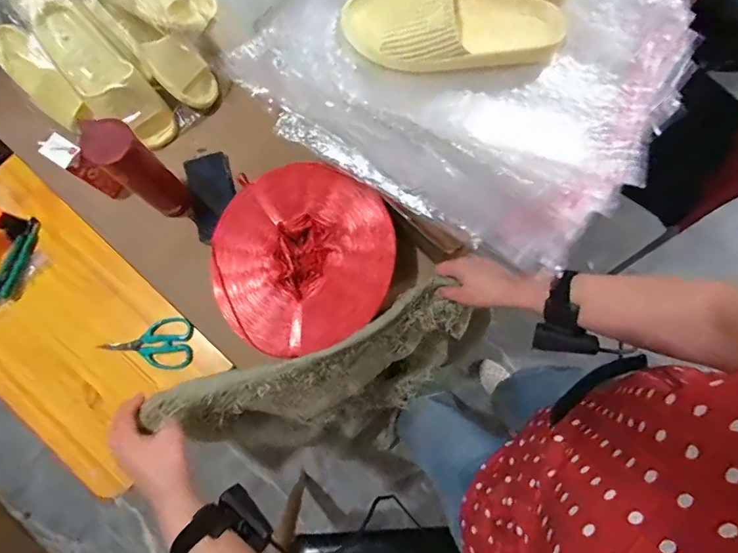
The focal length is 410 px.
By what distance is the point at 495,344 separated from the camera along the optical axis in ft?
4.707

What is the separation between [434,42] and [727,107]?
4.319 feet

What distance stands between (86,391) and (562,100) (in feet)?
2.700

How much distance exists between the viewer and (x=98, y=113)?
2.128 feet

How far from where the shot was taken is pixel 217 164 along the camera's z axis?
760 millimetres

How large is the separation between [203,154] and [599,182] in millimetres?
643

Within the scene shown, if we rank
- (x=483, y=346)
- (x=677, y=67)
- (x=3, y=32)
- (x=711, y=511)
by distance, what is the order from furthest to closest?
(x=483, y=346) > (x=3, y=32) > (x=677, y=67) > (x=711, y=511)

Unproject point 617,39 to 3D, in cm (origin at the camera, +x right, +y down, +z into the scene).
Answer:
(28.8, -27.7, 49.2)

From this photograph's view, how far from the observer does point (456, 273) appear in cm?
60.6

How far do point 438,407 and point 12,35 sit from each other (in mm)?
1056

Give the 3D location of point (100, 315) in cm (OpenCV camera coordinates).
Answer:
(-48.1, 7.0, 71.2)

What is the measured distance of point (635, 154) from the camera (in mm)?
449

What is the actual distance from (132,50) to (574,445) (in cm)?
86.2

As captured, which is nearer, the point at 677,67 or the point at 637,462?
the point at 637,462

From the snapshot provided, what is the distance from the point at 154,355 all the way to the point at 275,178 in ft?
1.212

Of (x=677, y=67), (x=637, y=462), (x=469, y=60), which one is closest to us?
(x=637, y=462)

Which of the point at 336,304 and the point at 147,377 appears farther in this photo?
the point at 147,377

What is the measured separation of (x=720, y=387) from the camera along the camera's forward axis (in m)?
0.288

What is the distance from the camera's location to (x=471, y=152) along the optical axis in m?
0.449

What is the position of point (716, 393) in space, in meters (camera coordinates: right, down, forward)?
(0.218, 0.073, 0.283)

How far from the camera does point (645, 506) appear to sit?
26.3 cm

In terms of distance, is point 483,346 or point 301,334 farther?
point 483,346

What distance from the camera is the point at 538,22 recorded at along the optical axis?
0.480 m
